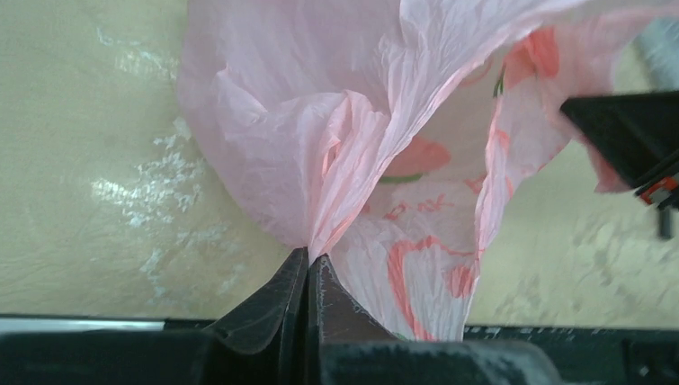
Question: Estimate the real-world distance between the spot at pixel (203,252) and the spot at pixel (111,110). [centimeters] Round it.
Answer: 14 cm

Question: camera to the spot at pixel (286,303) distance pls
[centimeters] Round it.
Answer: 9 cm

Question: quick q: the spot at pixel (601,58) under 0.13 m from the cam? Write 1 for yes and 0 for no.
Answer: 0

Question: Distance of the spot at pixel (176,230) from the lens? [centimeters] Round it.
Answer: 33 cm

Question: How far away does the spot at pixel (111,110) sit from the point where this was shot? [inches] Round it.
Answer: 13 in

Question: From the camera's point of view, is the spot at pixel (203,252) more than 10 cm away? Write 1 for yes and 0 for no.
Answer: 1

